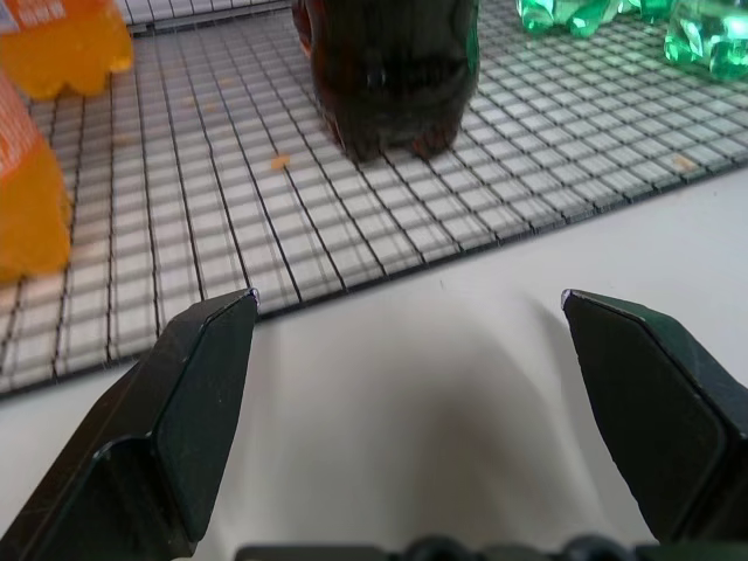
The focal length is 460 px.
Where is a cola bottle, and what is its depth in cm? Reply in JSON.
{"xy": [395, 63], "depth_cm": 15.2}
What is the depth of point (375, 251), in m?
0.146
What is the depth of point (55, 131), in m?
0.213
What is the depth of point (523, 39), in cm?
26.7
